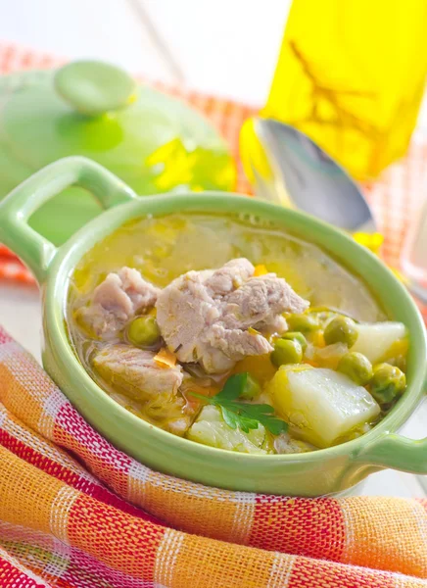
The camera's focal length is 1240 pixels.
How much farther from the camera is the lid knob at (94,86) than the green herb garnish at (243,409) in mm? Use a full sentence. Taking the green herb garnish at (243,409) as the reference, the lid knob at (94,86) is farther away by 118 mm.
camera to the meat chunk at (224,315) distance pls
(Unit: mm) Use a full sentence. The meat chunk at (224,315) is at a depth of 329 mm.
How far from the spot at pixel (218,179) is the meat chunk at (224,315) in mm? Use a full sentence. Going straight from the meat chunk at (224,315) to the spot at pixel (218,179) covers 138 mm.
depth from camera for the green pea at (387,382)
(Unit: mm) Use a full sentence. The estimated depth of the green pea at (387,382) from the camera is 327 mm.
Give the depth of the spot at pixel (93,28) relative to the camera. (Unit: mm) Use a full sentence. The spot at pixel (93,28) has a depth from the camera of 595 mm.
